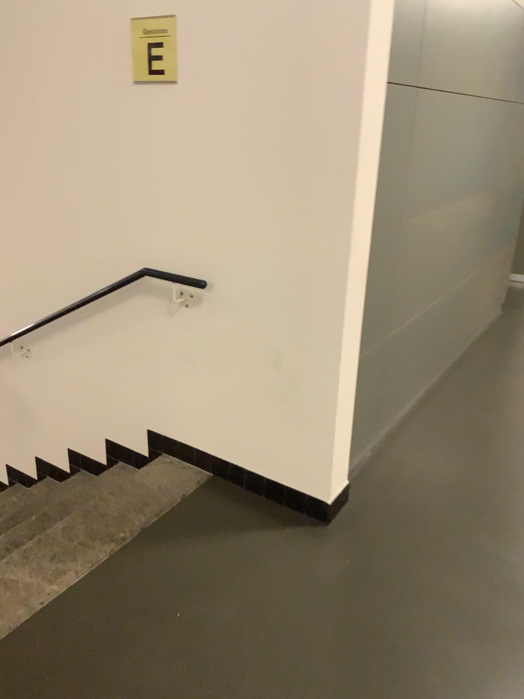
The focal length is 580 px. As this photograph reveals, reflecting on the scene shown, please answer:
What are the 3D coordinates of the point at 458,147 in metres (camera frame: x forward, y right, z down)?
(2.86, 0.97, -0.96)

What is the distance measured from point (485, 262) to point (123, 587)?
10.3 ft

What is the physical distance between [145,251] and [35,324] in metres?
0.95

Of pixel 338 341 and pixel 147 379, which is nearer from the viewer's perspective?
pixel 338 341

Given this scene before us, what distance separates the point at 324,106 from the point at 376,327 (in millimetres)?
997

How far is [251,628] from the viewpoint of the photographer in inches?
70.9

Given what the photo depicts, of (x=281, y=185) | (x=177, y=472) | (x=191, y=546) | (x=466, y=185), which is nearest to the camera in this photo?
(x=281, y=185)

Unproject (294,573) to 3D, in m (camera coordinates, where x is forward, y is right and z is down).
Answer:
(2.02, 0.12, 0.81)

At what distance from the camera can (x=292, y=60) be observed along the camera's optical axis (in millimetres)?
1819

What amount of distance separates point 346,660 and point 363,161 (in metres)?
1.49

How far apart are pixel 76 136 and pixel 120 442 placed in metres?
1.43

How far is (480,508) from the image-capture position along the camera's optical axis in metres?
2.40

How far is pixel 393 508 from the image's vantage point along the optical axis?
2.38 meters

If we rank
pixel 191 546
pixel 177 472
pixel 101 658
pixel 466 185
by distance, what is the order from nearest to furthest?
pixel 101 658 < pixel 191 546 < pixel 177 472 < pixel 466 185

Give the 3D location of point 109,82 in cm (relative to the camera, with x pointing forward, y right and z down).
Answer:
(224, -59, -100)

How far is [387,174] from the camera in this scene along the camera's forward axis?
2.24 m

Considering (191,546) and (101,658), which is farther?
(191,546)

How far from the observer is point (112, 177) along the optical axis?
7.83ft

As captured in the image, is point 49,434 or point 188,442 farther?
point 49,434

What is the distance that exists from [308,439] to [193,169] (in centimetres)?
110

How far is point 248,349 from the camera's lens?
7.40ft

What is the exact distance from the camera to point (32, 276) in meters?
2.89

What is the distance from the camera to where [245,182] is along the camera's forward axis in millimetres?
2039
